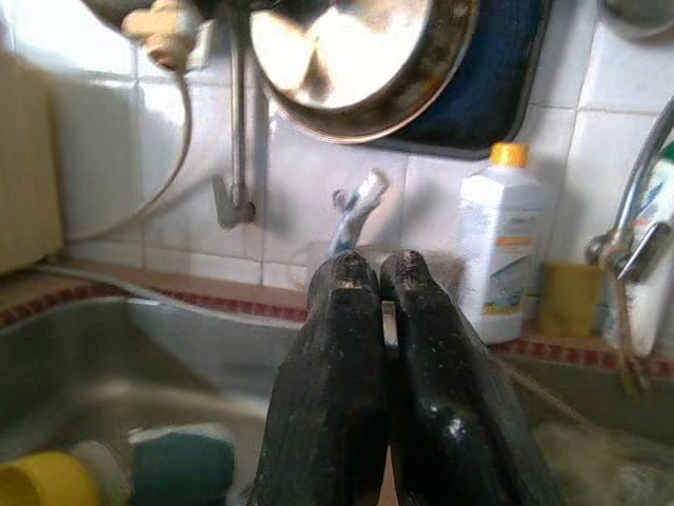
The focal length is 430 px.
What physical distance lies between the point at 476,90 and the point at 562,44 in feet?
0.396

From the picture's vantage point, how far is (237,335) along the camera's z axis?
536 mm

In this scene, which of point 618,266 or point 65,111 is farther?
point 65,111

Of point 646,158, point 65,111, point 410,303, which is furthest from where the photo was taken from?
point 65,111

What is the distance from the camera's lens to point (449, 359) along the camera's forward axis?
0.062 metres

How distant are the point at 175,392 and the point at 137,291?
143 millimetres

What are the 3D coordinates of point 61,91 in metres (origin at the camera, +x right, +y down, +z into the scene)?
(-0.388, -0.219, 0.597)

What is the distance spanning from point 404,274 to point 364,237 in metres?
0.477

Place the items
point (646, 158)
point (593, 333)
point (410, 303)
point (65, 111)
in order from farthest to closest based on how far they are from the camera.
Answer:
point (65, 111) → point (593, 333) → point (646, 158) → point (410, 303)

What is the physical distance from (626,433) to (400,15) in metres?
0.504

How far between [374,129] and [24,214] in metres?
0.460

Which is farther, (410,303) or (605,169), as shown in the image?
(605,169)

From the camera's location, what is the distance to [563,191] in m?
0.508

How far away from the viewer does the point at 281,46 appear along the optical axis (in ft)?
1.549

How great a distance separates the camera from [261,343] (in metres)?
0.532

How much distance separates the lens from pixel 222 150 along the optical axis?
0.574 metres

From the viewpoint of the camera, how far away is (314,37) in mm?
456

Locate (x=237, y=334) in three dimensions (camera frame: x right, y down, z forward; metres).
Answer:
(-0.125, 0.110, 0.535)

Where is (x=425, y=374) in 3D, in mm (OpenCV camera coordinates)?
(13, 18, 60)

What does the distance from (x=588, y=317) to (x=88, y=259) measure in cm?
69.6

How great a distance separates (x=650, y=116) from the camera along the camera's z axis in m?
0.474

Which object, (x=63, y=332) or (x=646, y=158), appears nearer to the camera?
(x=646, y=158)

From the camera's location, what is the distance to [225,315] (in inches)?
20.74
